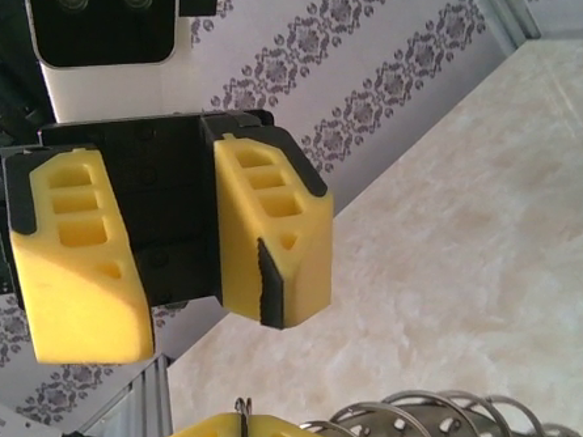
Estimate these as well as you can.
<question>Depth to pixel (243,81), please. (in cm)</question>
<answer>Roughly 72.0 centimeters.</answer>
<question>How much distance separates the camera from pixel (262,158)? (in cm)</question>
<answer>It's roughly 15.8 centimeters from the lens.</answer>
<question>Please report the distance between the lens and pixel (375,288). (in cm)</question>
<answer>Pixel (375,288) sits about 58.2 centimeters away.</answer>
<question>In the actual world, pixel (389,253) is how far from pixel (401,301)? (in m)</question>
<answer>Around 0.086 meters, point to point.</answer>
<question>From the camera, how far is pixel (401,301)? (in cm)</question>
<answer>Looks like 54.0 centimeters.</answer>
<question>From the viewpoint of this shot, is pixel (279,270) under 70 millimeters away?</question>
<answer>nope</answer>
